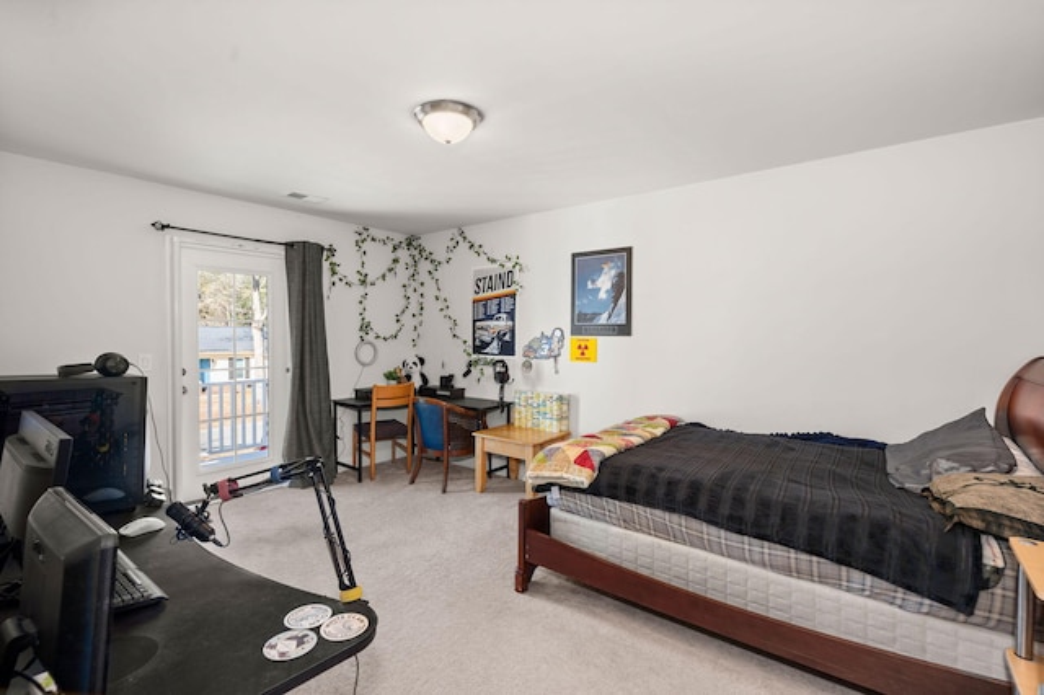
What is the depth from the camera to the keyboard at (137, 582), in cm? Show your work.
Edge pixels: (120, 548), (120, 611)
Actual size parallel to the image plane ≈ 14.9 cm
Size in the image = 611 - 548 = 63 px
Focal length ≈ 500 px
Depth = focal length · actual size / size in the image = 500 · 14.9 / 63 = 118.3 cm
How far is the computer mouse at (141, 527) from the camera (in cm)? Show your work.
Edge pixels: (118, 533), (164, 521)
Actual size parallel to the image plane ≈ 15.3 cm
Size in the image = √((164 - 118)² + (533 - 521)²) = 48 px
Depth = focal length · actual size / size in the image = 500 · 15.3 / 48 = 159.4 cm
